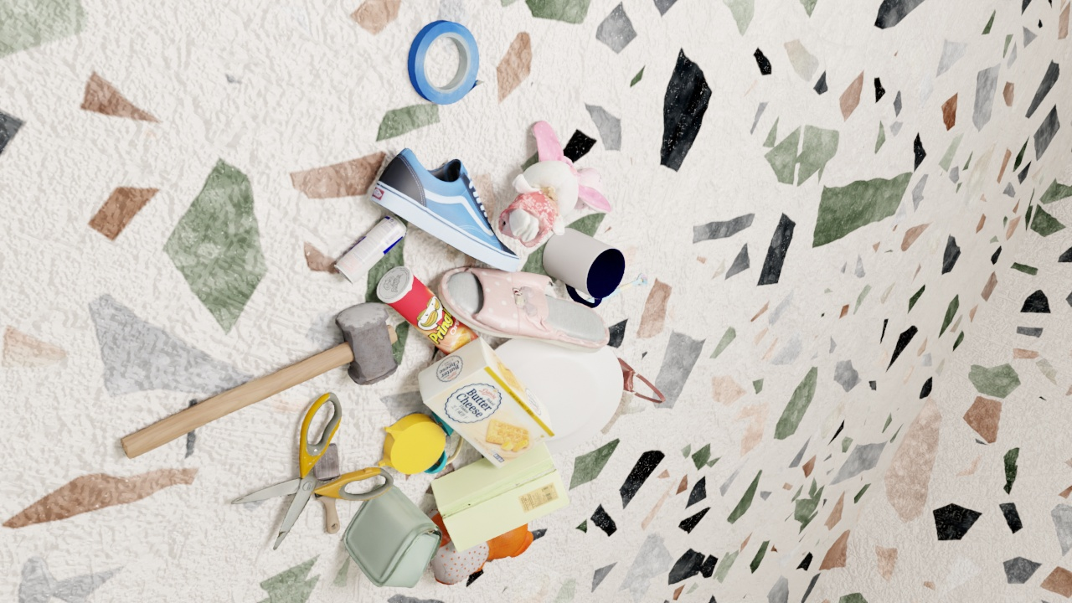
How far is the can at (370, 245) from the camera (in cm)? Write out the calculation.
Opposite edges: (342, 275), (401, 221)
Real span parallel to the image plane ~ 9.6 cm
Apparent span = sqrt((401 - 342)**2 + (275 - 221)**2) = 80 px
Focal length ~ 770 px
Distance from the camera = focal length * real span / apparent span = 770 * 9.6 / 80 = 92.4 cm
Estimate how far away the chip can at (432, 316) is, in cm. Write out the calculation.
Opposite edges: (384, 274), (461, 347)
Real span parallel to the image plane ~ 14.2 cm
Apparent span = sqrt((461 - 384)**2 + (347 - 274)**2) = 106 px
Distance from the camera = focal length * real span / apparent span = 770 * 14.2 / 106 = 103.2 cm
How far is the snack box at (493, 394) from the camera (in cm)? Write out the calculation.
Opposite edges: (444, 356), (526, 452)
Real span parallel to the image plane ~ 17.8 cm
Apparent span = sqrt((526 - 444)**2 + (452 - 356)**2) = 126 px
Distance from the camera = focal length * real span / apparent span = 770 * 17.8 / 126 = 108.8 cm
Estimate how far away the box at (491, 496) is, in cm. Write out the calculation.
Opposite edges: (442, 518), (556, 468)
Real span parallel to the image plane ~ 18.6 cm
Apparent span = sqrt((556 - 442)**2 + (518 - 468)**2) = 124 px
Distance from the camera = focal length * real span / apparent span = 770 * 18.6 / 124 = 115.5 cm
